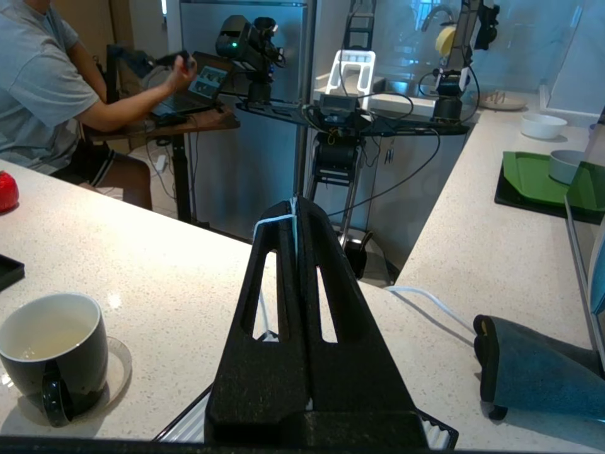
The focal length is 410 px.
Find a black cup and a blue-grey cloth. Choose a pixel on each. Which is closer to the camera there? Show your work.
Black cup: at (51, 335), depth ≈ 40.1 cm
Blue-grey cloth: at (26, 92), depth ≈ 118.8 cm
Compare the depths: 40.1 < 118.8
Closer to the camera: black cup
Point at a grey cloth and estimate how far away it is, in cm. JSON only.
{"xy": [542, 377], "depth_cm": 38.3}
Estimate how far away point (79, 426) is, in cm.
39.1
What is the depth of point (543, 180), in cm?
87.9
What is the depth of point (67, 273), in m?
0.60
